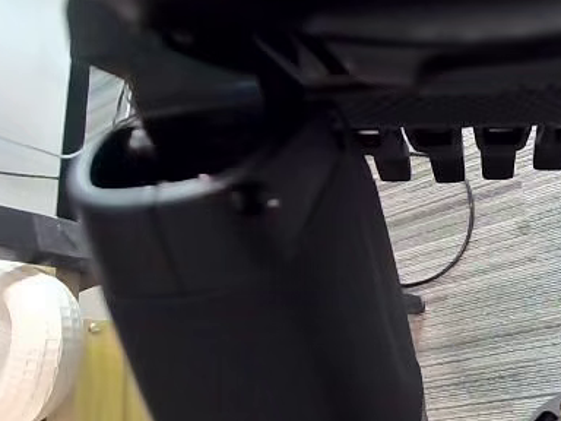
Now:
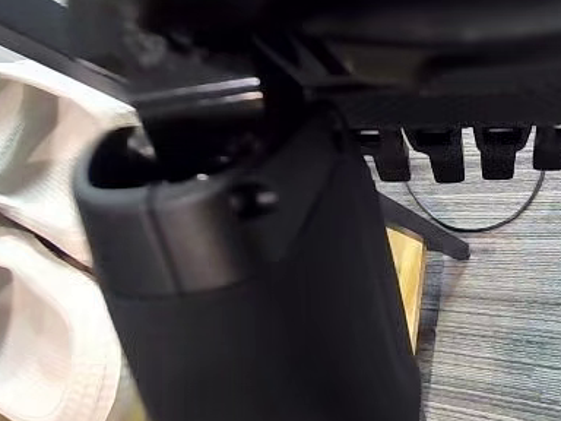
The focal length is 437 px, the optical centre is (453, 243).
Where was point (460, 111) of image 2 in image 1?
on the gripper
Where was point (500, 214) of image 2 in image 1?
[443, 259]
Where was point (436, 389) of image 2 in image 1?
out of view
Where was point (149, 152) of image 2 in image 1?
on the gripper
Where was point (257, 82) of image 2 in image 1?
on the gripper
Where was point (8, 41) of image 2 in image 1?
out of view
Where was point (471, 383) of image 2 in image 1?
out of view
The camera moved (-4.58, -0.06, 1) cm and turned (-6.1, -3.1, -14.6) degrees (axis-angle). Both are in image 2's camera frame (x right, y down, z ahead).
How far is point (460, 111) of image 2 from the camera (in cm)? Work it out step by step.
Same point in image 1: it moves with the camera, so can't triangulate
Depth by eye ≈ 6.9 cm
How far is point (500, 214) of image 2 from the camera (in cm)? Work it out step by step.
Same point in image 1: (443, 259)
Lens distortion: small
Corrected for the turn = (443, 259) rotated by (6.1, 3.1, 14.6) degrees = (469, 213)
Disparity in x = 469 - 500 = -31 px
Pixels from centre = 469 - 453 = 16 px
Depth = (focal length · move right - pixels from centre · move ahead) / disparity = (437 · (-4.58) - 16 · 1) / (-31) = (-2001.46 - 16) / (-31) = -2017.46 / (-31) = 65.1 cm
